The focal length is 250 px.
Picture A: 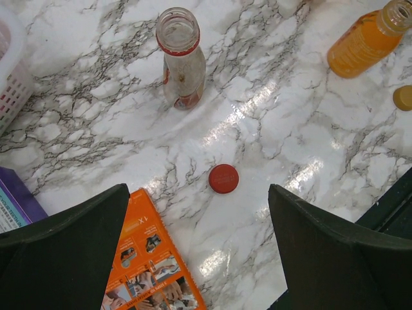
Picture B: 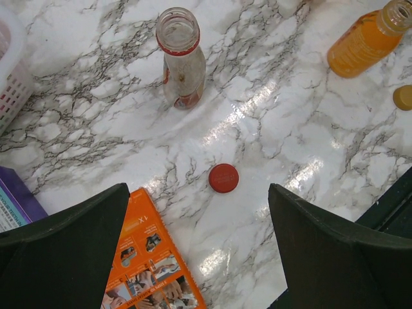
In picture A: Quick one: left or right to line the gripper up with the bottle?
right
